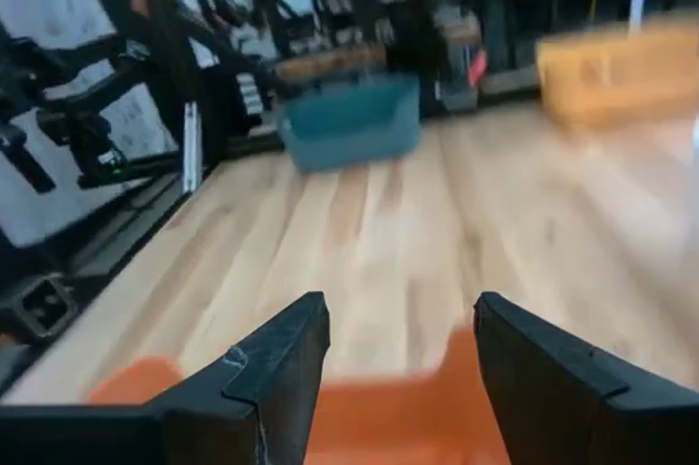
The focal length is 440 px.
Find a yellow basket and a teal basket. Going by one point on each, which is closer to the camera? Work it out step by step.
Yellow basket: pixel (621, 74), depth ~ 52.8 cm
Teal basket: pixel (360, 116), depth ~ 69.7 cm
Depths: 52.8 < 69.7
Closer: yellow basket
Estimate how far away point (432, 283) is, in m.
0.36
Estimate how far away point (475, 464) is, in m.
0.21
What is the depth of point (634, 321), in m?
0.28
